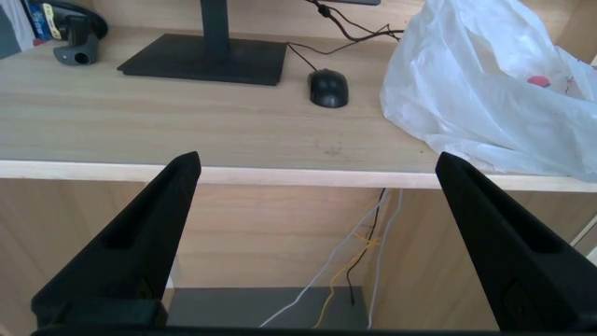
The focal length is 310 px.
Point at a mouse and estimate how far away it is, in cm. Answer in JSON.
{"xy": [328, 84], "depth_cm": 40.3}
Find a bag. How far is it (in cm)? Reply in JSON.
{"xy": [490, 92], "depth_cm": 29.4}
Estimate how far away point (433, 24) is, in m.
0.354
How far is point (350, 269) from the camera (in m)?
1.142
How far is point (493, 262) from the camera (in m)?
0.093
